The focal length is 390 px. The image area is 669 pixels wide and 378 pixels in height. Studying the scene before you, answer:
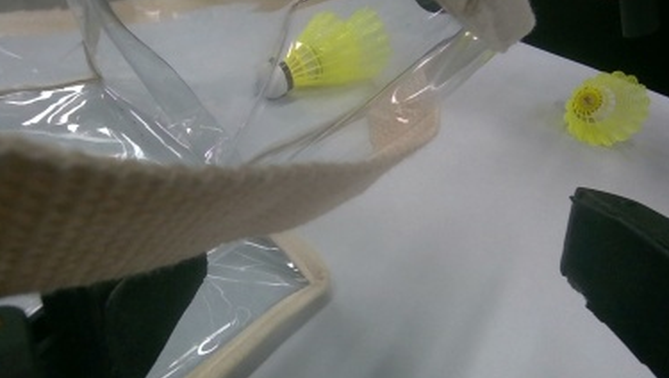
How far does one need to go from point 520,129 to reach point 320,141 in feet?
0.62

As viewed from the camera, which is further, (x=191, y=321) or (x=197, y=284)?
(x=191, y=321)

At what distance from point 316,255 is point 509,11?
14.4 cm

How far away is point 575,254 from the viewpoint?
0.265ft

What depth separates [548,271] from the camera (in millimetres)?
212

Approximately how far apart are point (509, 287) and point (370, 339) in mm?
84

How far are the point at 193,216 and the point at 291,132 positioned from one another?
0.24m

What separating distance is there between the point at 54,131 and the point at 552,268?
30.2 cm

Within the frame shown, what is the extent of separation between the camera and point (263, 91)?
1.012 ft

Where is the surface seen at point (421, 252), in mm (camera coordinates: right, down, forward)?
(47, 34, 208)

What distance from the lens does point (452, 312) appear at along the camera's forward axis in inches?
7.16

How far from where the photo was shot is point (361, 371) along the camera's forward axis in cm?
15.4

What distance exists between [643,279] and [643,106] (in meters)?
0.34

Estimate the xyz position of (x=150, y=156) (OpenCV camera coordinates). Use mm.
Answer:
(-109, -20, 231)

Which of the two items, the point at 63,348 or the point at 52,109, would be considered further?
the point at 52,109

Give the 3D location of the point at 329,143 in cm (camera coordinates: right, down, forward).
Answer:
(-0.4, -3.2, 27.2)

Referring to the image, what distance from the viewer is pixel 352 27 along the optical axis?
0.33 meters

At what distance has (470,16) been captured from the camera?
6.3 centimetres

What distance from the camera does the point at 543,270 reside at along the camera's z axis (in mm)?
212

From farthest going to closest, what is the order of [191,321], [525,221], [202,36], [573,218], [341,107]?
1. [202,36]
2. [341,107]
3. [525,221]
4. [191,321]
5. [573,218]

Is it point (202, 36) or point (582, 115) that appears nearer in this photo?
point (582, 115)

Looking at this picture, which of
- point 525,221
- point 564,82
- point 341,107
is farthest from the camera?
point 564,82

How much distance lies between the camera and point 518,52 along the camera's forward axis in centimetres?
51.0
